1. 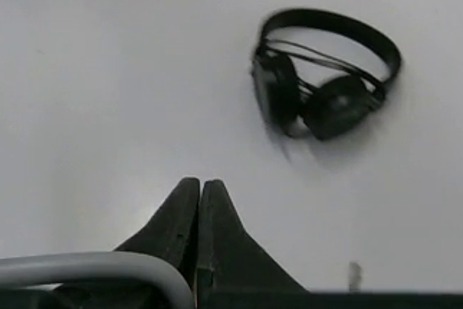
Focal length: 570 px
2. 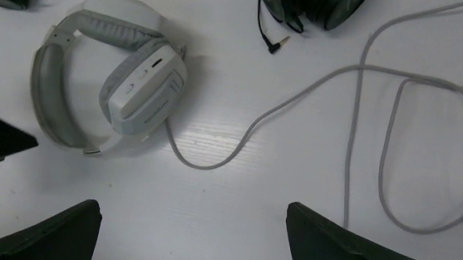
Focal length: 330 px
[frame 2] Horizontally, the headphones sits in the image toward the left.
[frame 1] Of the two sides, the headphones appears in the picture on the right.
